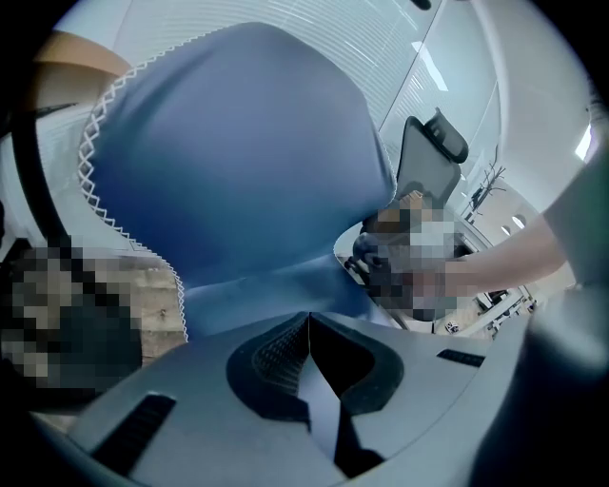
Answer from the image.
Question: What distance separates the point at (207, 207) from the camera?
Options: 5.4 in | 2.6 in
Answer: 5.4 in

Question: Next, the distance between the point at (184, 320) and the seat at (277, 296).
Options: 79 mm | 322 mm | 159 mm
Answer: 159 mm

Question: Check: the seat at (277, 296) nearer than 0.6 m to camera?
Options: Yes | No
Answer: Yes

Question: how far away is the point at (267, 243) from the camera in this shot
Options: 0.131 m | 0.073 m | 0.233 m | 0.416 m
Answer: 0.233 m

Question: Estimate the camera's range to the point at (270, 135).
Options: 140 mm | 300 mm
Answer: 140 mm

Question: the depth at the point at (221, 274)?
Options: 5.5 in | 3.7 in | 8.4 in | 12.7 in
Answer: 8.4 in

